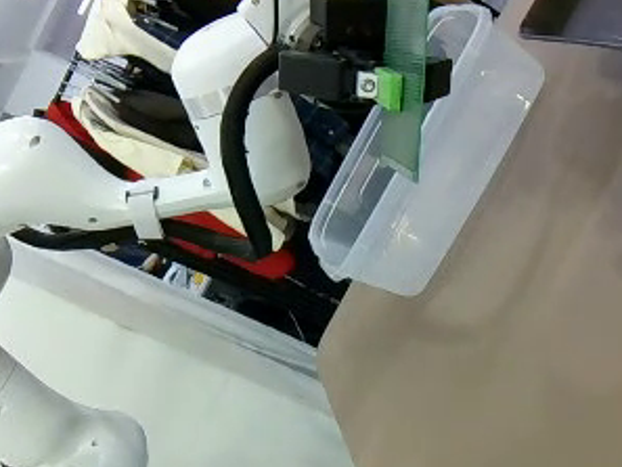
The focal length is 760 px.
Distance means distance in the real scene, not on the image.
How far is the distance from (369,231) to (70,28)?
618.5 cm

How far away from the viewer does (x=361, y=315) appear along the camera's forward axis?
953mm

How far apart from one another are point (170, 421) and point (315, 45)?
1.621 meters

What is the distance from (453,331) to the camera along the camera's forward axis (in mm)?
715

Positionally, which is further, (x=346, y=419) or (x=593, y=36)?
(x=346, y=419)

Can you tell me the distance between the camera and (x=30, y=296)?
1.881m

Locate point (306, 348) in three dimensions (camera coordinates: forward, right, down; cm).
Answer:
(249.4, -1.4, 38.1)

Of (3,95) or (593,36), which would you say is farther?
(3,95)

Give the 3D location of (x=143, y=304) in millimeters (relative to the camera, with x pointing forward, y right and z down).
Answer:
(2148, -485, 200)

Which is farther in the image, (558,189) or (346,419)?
(346,419)

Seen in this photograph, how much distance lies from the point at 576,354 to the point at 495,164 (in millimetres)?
303

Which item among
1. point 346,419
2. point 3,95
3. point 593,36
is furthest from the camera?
point 3,95

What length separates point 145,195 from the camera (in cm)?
69.8

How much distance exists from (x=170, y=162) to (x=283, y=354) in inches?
29.28

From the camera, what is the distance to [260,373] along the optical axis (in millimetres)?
2084

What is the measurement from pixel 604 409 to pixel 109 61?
1817mm

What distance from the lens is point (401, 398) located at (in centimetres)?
75.1

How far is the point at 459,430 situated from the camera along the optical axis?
24.50 inches

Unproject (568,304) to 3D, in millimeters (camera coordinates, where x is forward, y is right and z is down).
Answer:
(566, 201, 52)

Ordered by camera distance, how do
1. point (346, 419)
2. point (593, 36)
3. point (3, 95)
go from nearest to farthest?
point (593, 36), point (346, 419), point (3, 95)

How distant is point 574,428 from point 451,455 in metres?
0.151

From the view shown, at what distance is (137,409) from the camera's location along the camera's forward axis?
197.7 centimetres

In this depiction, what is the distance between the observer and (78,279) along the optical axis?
206.7 centimetres
